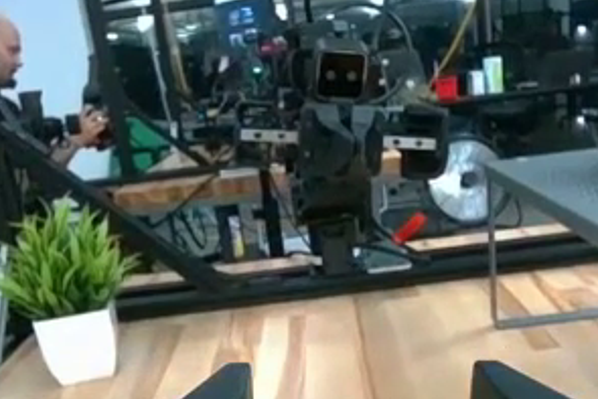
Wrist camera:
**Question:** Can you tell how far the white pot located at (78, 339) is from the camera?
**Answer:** 59.4 centimeters

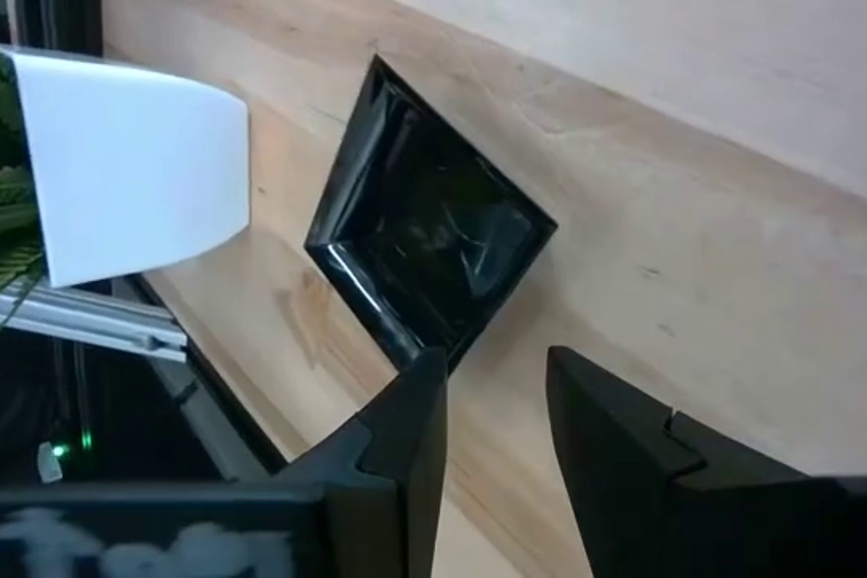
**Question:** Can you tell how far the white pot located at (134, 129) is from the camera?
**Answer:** 16.0 centimeters

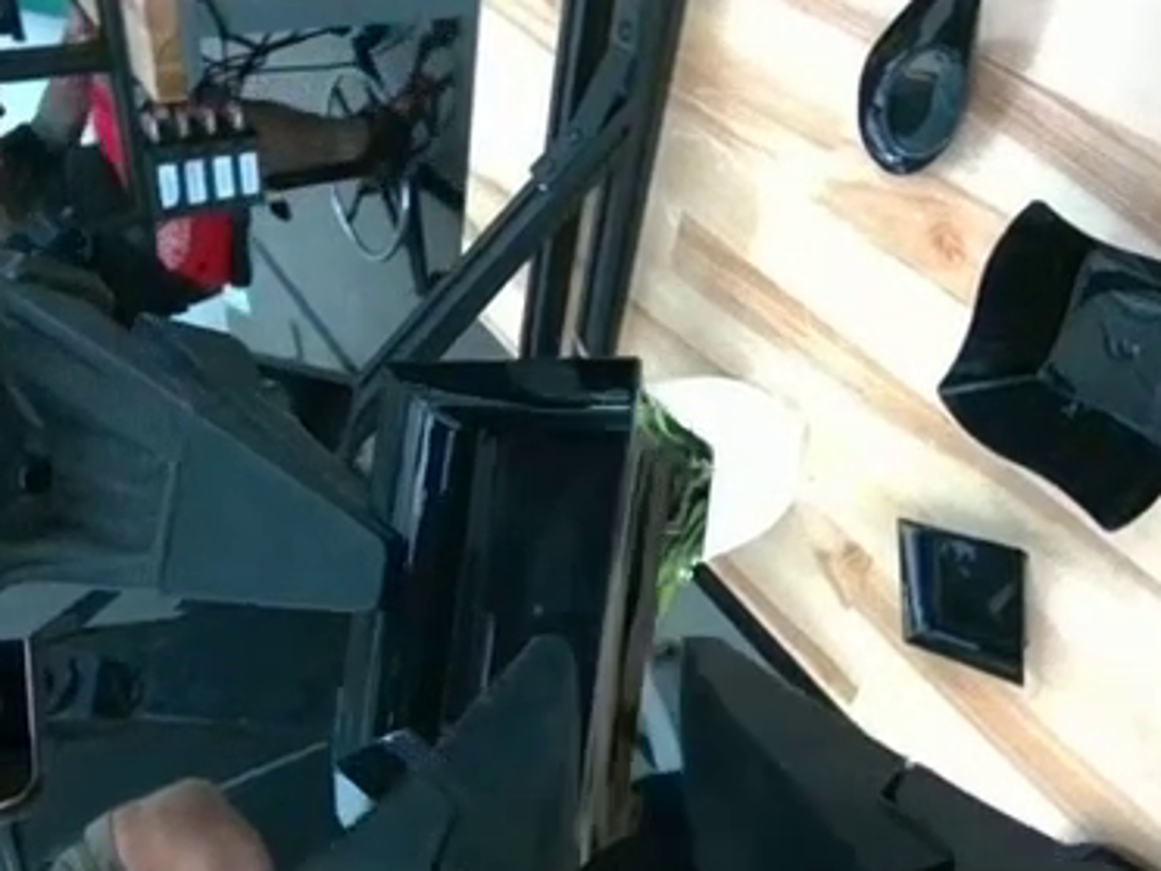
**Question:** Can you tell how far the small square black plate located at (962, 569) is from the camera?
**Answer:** 43.0 centimeters

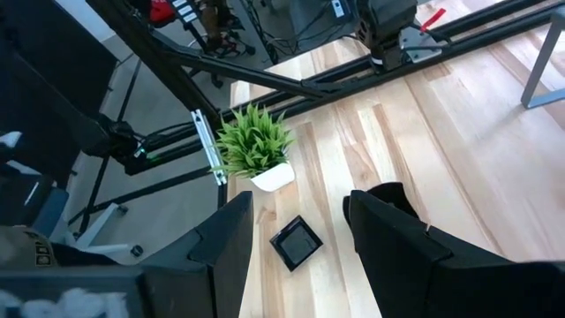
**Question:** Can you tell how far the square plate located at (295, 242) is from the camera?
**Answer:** 43.1 centimeters

